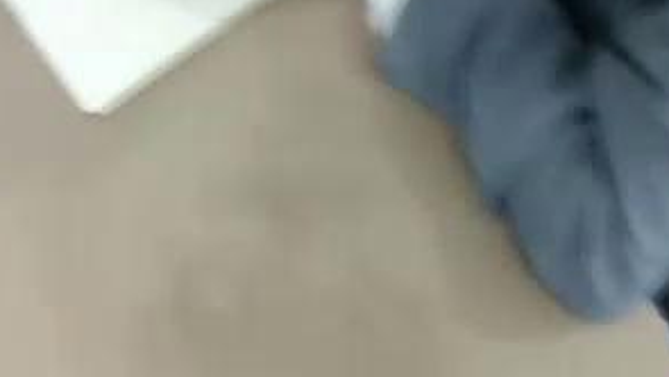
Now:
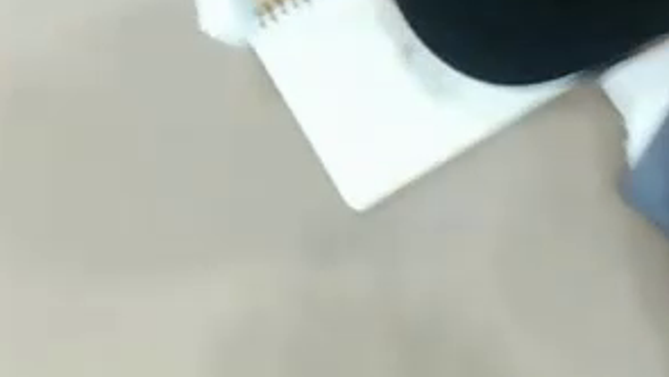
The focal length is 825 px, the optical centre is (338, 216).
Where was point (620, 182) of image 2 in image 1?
[373, 60]
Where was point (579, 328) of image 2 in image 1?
[342, 213]
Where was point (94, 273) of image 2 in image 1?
out of view
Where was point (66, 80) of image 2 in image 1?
out of view
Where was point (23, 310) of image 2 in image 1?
out of view
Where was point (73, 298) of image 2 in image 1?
out of view
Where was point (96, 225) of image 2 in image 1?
out of view
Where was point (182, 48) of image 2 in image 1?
out of view
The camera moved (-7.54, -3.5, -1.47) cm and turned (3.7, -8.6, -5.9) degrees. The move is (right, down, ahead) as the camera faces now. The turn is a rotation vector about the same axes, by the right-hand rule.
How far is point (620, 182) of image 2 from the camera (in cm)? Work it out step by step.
Same point in image 1: (373, 60)
Lens distortion: too large to triangulate
Depth by eye: about 50.5 cm
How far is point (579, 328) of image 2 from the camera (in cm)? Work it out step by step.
Same point in image 1: (342, 213)
Lens distortion: too large to triangulate
Depth by eye: about 49.1 cm
